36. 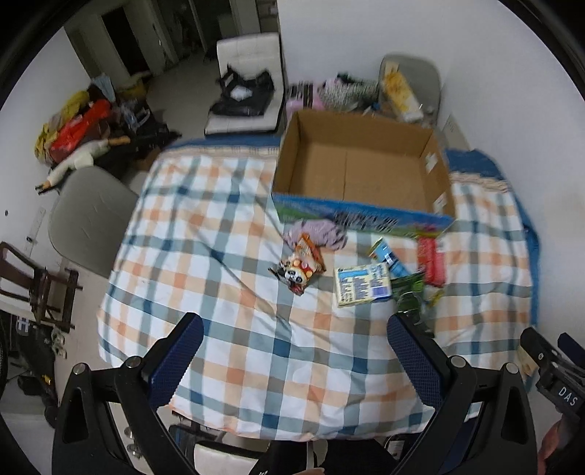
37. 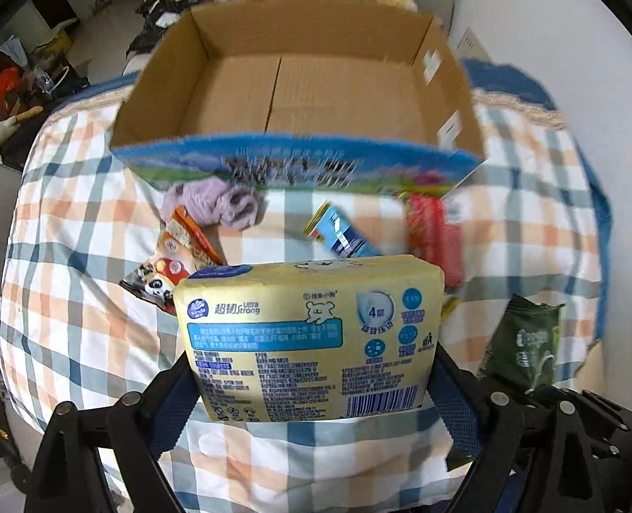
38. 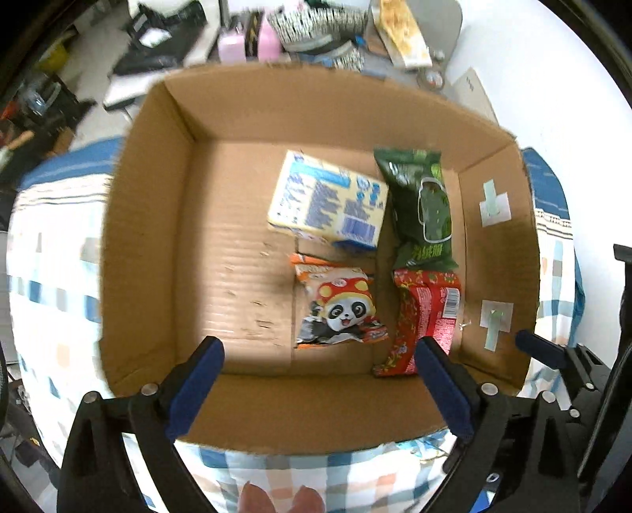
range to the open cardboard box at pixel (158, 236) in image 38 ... 17.1 centimeters
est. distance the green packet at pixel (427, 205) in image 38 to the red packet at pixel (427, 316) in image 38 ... 9.5 centimeters
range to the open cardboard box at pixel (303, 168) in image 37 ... 24.2 centimeters
